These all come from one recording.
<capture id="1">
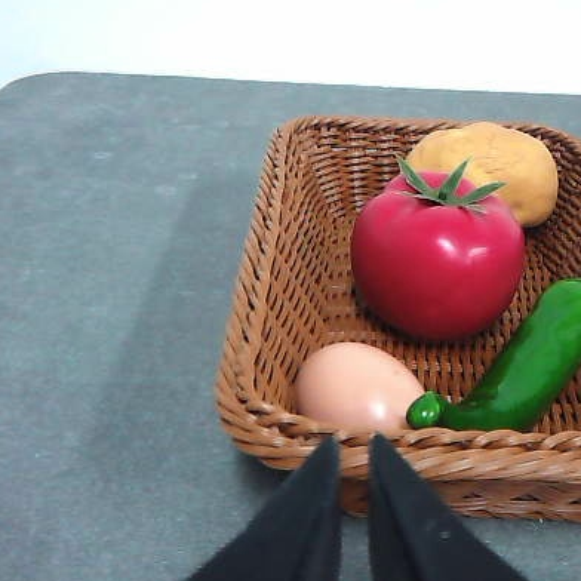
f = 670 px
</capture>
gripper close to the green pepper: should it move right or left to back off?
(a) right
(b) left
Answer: (b)
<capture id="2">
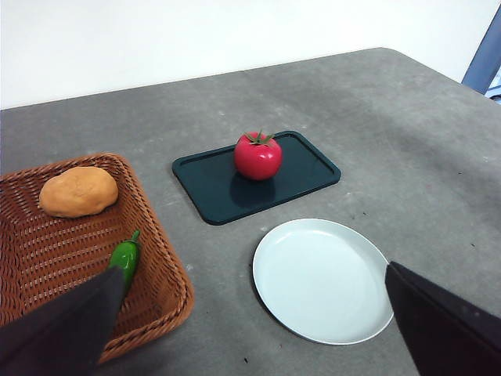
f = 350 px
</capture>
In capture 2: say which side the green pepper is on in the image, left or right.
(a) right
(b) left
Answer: (b)
